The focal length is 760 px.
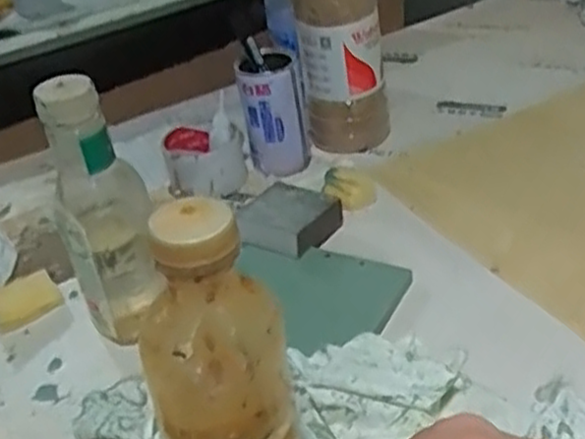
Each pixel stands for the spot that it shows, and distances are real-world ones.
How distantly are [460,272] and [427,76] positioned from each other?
43.6cm

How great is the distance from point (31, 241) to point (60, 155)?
0.888ft

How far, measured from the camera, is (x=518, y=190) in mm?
674

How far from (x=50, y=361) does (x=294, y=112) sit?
0.352 meters

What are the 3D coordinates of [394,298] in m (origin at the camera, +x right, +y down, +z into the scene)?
(0.079, 0.061, 0.586)

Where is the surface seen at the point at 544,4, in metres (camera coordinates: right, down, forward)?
(0.372, -0.318, 1.115)

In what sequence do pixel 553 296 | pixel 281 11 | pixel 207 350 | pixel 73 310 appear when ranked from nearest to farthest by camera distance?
pixel 207 350 → pixel 553 296 → pixel 73 310 → pixel 281 11

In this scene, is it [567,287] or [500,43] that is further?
[500,43]

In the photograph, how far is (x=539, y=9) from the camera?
110.6 centimetres

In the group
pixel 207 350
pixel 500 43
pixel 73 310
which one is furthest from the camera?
pixel 500 43

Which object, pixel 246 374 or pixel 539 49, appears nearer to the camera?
pixel 246 374

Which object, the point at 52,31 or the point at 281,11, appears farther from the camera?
the point at 52,31

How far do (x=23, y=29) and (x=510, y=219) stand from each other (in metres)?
0.992

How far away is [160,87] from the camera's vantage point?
940 mm

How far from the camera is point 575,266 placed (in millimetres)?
589

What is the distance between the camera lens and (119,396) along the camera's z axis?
51.6 cm

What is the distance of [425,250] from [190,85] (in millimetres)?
463

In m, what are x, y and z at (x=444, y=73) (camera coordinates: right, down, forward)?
(0.197, -0.188, 0.975)

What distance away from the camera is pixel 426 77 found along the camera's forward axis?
0.977m

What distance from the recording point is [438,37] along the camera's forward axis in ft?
3.486

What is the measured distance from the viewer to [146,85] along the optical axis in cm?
92.6

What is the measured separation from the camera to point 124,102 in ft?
2.917

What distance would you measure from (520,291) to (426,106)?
374mm
